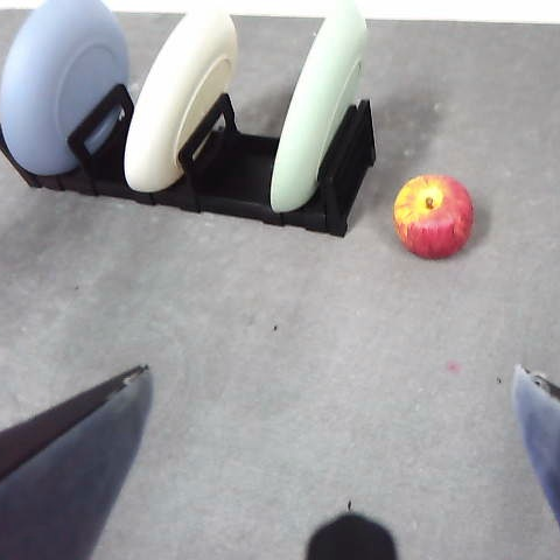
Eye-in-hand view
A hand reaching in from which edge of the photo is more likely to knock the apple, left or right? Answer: Right
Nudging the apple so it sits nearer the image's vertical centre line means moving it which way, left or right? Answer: Left
